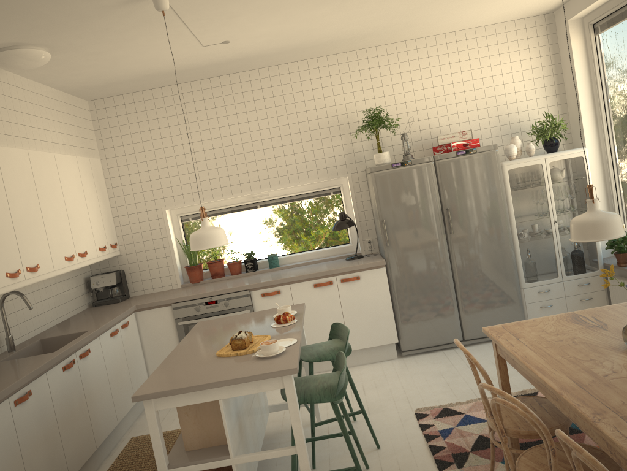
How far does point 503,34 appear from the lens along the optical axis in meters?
5.21

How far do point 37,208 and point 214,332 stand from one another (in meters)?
1.67

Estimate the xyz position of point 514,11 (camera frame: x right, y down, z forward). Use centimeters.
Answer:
(181, -198, 490)

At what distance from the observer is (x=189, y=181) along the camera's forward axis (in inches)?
211

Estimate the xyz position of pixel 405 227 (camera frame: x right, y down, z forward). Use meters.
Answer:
(0.82, -0.03, 4.85)

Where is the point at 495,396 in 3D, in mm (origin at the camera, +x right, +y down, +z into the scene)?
(821, 742, 2447)

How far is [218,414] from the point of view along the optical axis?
2735mm

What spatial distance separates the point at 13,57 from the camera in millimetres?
3460

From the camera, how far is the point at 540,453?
2.26 m

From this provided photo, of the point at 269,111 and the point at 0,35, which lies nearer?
the point at 0,35

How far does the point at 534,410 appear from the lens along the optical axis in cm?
264

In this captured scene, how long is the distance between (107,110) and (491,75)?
3.75 meters

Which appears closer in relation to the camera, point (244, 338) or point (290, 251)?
point (244, 338)

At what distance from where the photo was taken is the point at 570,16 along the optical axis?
4902 millimetres

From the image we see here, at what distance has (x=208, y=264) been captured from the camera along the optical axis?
5413 millimetres

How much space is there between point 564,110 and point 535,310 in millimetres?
1959

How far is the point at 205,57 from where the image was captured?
454 centimetres

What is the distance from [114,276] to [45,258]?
126 centimetres

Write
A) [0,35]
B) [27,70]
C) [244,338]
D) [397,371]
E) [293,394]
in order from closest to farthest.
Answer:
[293,394], [244,338], [0,35], [27,70], [397,371]

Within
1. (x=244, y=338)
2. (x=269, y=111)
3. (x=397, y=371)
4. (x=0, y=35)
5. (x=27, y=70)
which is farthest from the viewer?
(x=269, y=111)

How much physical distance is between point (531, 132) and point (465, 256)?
1.47 metres

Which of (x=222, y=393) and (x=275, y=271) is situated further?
(x=275, y=271)

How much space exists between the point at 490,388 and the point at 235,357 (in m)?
1.38
